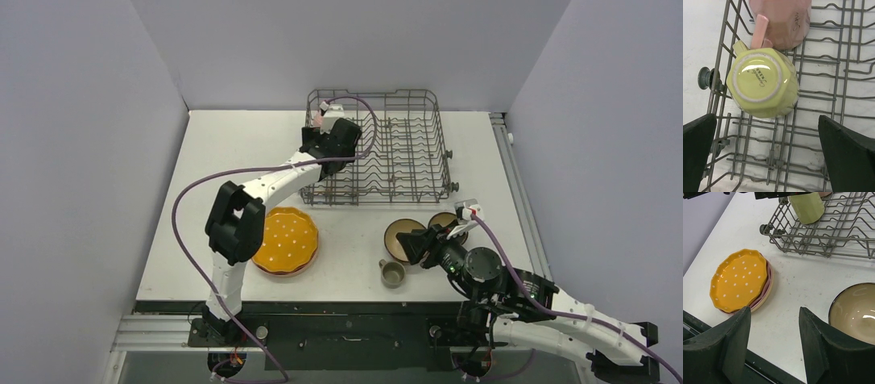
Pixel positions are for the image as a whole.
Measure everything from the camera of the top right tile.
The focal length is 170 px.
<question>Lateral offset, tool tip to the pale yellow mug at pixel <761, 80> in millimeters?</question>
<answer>left 5</answer>
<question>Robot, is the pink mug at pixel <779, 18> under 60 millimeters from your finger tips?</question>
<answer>no</answer>
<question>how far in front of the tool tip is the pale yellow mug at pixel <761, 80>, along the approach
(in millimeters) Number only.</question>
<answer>34</answer>
